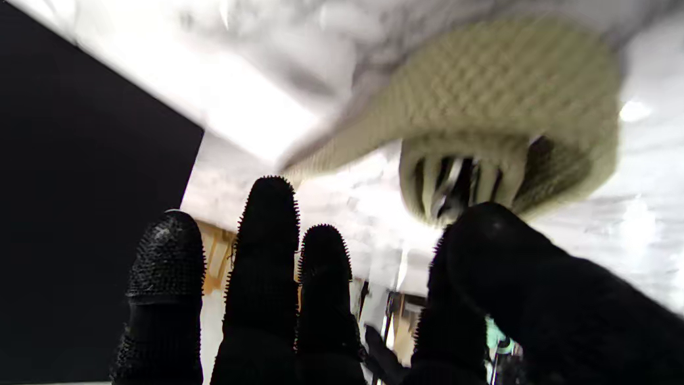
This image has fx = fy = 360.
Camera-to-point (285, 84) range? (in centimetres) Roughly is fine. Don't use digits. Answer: Fifteen centimetres
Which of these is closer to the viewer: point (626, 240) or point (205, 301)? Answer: Point (626, 240)
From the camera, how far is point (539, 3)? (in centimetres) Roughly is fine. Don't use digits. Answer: Nine centimetres
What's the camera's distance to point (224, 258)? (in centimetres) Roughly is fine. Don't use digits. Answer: Eighty-three centimetres
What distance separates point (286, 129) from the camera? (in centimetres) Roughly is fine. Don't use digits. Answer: Nineteen centimetres
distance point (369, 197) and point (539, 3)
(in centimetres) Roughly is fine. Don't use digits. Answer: Nineteen centimetres
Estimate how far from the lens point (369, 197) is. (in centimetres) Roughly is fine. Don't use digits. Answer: Twenty-seven centimetres
